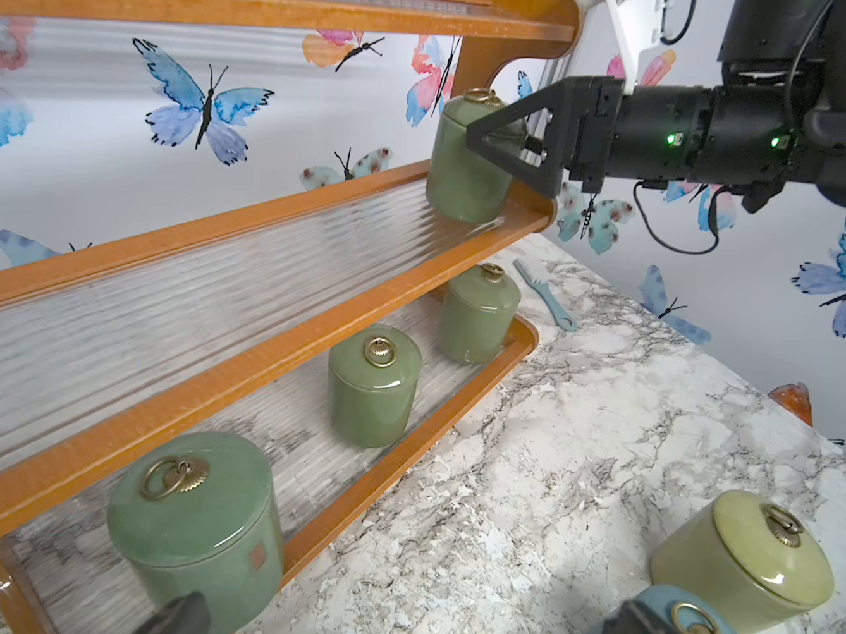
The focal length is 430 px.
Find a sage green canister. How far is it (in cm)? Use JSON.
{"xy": [482, 297], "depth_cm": 41.5}
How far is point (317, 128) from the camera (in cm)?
55.0
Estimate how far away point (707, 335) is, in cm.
65.5
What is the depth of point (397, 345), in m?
0.337
